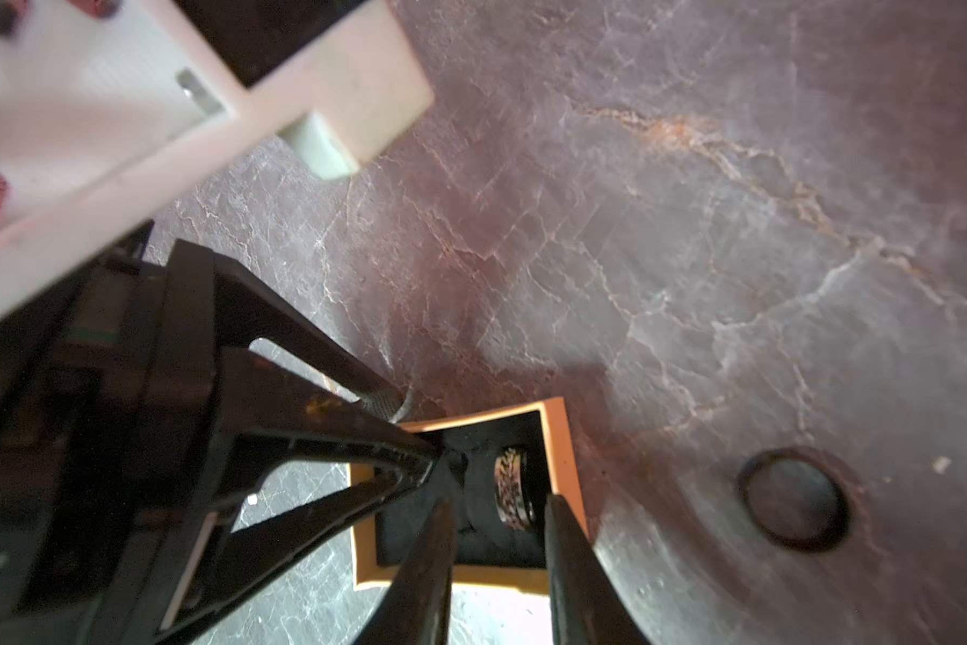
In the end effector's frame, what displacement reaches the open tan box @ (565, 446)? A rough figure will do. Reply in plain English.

2 cm to the right, 0 cm up and 2 cm forward in the gripper frame.

